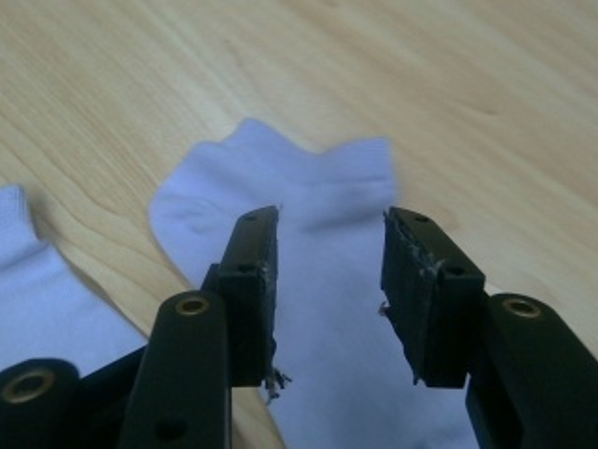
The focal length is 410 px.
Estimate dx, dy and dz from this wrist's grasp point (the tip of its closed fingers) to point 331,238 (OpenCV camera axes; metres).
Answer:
(0.007, -0.001, 0.058)

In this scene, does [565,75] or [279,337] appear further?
[565,75]

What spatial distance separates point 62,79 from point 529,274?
226 mm

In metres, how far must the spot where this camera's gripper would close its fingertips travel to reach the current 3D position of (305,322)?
0.056

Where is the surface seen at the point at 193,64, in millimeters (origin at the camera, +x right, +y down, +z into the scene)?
(-51, -77, 194)

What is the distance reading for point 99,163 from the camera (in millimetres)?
172

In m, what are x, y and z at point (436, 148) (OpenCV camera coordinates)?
(0.064, -0.035, 0.190)

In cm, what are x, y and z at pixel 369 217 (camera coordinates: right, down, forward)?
(3.0, -0.3, 17.5)

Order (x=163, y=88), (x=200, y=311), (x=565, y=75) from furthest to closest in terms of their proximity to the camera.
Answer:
1. (x=565, y=75)
2. (x=163, y=88)
3. (x=200, y=311)

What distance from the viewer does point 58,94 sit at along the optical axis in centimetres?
18.2

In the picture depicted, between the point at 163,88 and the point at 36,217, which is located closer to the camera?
the point at 36,217

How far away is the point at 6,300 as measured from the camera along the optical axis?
147mm

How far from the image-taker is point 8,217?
149 millimetres

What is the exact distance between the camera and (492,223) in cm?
18.0

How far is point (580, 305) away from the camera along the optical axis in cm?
17.1

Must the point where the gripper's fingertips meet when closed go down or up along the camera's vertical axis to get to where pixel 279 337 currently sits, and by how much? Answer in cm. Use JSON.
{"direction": "down", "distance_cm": 3.7}

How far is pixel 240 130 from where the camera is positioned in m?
0.184

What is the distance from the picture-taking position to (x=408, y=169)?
0.185 metres

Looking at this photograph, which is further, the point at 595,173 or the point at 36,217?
the point at 595,173

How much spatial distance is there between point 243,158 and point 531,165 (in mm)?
134

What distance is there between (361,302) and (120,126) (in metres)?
0.130

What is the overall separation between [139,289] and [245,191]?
0.058 meters

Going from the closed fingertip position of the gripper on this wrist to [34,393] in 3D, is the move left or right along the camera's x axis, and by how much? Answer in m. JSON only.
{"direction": "left", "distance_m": 0.043}

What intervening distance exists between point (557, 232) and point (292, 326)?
125 millimetres

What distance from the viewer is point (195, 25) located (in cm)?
20.2

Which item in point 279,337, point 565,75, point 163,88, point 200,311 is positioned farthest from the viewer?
point 565,75

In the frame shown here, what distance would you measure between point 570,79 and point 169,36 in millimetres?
206
